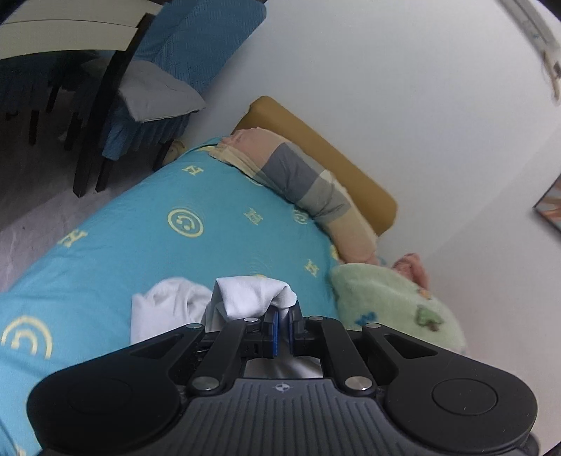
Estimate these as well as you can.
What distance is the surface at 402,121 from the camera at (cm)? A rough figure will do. 102cm
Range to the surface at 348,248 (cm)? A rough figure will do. 86cm
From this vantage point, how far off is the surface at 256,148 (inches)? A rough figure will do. 30in
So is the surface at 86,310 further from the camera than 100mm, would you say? Yes
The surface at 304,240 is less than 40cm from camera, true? No
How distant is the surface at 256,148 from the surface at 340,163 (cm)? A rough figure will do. 46cm
